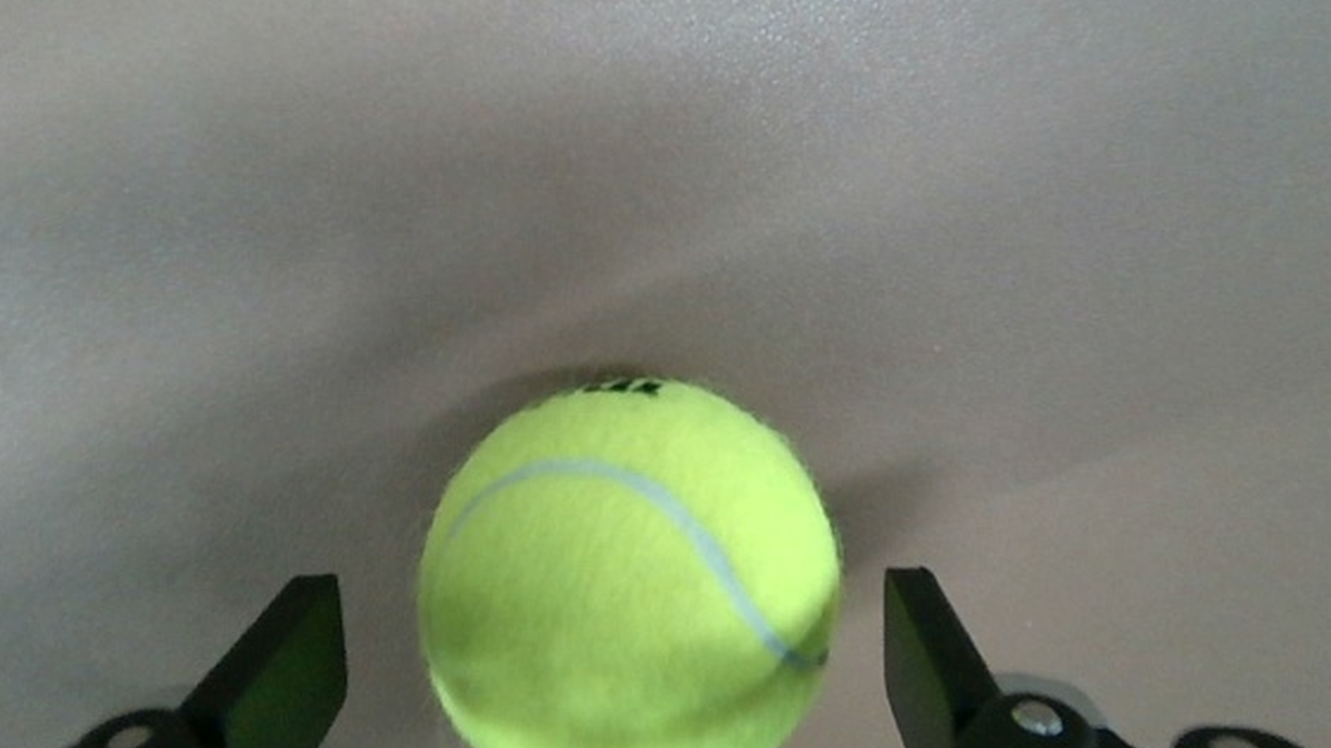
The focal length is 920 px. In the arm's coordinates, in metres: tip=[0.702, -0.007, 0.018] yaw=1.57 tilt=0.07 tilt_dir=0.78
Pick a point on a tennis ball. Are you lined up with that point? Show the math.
Tennis ball: at (631, 571)
Where the gripper would land: (615, 590)
Offset right in the picture ≈ 0.003 m
Offset up in the picture ≈ 0.024 m
Picture right, in the arm's axes = (cos(yaw), sin(yaw)) = (cos(1.57), sin(1.57)) = (0.001, 1.000)
Picture up, in the arm's axes = (-sin(yaw), cos(yaw)) = (-1.000, 0.001)
Move = offset right · picture right + offset up · picture up = 0.003 · (0.001, 1.000) + 0.024 · (-1.000, 0.001) = (-0.024, 0.003) m
New position = tip + move = (0.702, -0.007) + (-0.024, 0.003) = (0.678, -0.004) m
Length of the move = √((-0.024)² + 0.003²) = 0.024 m
Lined up (within 0.02 m)? 0.024 ≥ 0.02, so no
